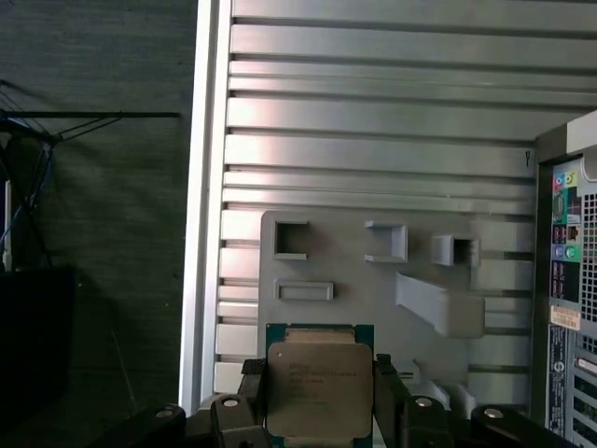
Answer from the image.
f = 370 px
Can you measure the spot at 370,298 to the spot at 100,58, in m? 1.35 m
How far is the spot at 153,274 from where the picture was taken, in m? 1.23 m
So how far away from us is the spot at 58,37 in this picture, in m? 1.29 m
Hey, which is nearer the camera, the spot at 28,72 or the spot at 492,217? the spot at 492,217
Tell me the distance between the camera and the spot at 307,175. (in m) 0.39 m
